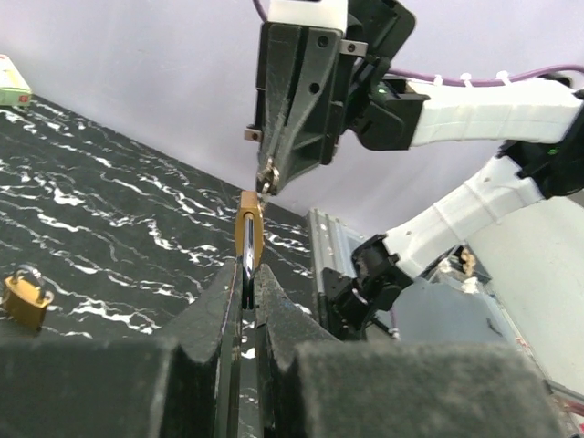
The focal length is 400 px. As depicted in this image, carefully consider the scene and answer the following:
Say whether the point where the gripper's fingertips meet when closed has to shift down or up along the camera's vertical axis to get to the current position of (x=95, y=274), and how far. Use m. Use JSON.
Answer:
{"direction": "down", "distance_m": 0.049}

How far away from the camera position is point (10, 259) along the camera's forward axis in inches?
16.42

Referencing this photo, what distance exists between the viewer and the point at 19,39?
657 mm

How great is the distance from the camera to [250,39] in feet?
2.210

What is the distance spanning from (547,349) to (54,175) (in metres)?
2.739

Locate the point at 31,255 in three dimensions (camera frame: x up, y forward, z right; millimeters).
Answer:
(-43, 437, -309)

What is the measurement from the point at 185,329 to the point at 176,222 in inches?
22.24

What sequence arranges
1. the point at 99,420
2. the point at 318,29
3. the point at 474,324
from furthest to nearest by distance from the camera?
the point at 474,324 > the point at 318,29 > the point at 99,420

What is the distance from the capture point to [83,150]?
2.069 ft

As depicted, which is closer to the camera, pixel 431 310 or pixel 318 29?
pixel 318 29

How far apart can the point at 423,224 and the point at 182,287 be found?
0.344 metres

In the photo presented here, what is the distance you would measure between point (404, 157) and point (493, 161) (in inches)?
11.62

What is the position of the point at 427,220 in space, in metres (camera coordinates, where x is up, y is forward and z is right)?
(-0.002, 0.564, 0.185)

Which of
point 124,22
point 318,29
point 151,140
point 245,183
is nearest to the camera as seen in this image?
point 318,29

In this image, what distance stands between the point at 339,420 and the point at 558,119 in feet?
1.703

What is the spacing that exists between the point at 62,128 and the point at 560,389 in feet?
3.514

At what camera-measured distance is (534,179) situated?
50.1 centimetres

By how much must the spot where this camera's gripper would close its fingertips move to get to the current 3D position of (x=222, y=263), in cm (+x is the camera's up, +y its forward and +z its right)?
(-4.9, 45.6, -9.2)

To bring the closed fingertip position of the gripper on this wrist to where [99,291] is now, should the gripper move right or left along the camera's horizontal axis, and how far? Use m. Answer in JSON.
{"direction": "left", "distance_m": 0.213}

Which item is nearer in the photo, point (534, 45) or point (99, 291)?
point (99, 291)

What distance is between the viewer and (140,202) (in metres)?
0.610

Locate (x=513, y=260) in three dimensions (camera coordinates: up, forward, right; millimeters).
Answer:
(-288, 2864, 1520)

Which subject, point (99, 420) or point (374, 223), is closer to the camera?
point (99, 420)

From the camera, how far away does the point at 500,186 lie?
0.518 m

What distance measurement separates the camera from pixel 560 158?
472 mm

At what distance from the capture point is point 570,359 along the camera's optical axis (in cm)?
230.1

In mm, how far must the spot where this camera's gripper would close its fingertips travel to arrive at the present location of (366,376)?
118
